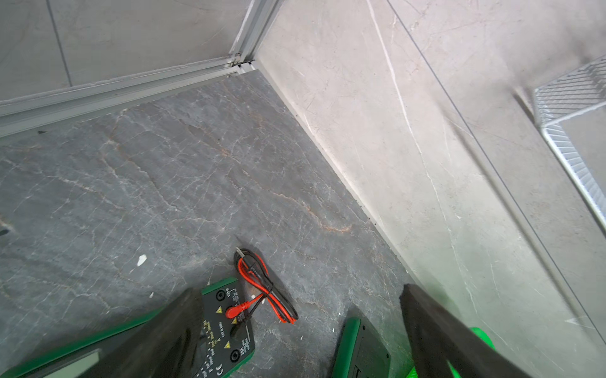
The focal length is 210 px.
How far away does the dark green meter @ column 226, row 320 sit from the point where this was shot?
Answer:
21.9 cm
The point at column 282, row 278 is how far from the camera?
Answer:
29.8 cm
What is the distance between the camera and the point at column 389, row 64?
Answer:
33.4 cm
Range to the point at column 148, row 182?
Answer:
24.6 cm
